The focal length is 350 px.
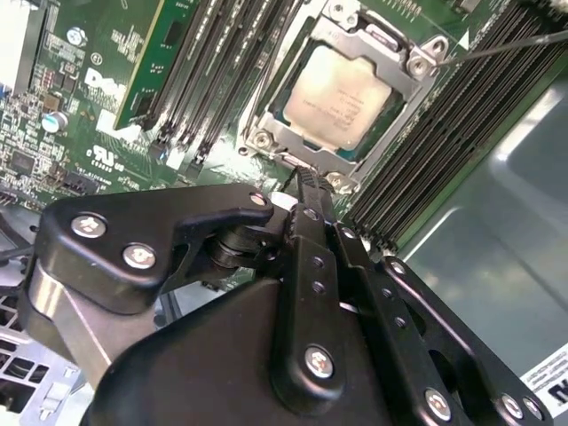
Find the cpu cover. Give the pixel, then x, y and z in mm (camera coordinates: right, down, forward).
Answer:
[271,110], at (-6, -51, 177)

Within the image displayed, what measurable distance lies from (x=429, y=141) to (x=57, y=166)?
0.667ft

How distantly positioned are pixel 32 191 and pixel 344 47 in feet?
0.617

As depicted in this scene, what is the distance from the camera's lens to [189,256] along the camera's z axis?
9.8 centimetres

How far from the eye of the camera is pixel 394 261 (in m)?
0.124

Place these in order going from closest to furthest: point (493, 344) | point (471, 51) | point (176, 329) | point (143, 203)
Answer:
point (176, 329) → point (143, 203) → point (493, 344) → point (471, 51)

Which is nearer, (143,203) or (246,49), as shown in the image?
(143,203)

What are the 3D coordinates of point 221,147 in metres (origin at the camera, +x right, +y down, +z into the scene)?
(-0.033, -0.034, 0.190)

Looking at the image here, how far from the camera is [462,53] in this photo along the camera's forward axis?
0.169 m

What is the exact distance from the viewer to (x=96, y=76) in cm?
17.1

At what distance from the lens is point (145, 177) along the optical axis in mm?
198

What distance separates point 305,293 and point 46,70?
0.172 m

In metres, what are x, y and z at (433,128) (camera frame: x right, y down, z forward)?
(0.081, -0.044, 0.187)

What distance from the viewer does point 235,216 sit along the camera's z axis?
0.335 ft

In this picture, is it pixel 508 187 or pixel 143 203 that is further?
pixel 508 187

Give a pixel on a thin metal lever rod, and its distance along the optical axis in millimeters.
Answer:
[506,45], 163 millimeters

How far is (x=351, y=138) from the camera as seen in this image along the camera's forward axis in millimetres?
181

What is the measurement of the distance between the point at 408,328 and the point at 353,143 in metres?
0.118

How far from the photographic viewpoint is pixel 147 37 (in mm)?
133
